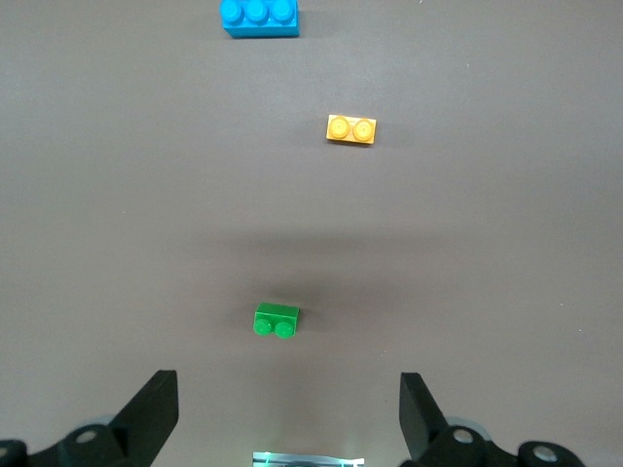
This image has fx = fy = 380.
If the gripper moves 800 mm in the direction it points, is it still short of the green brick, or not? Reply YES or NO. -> NO.
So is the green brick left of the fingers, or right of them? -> Left.
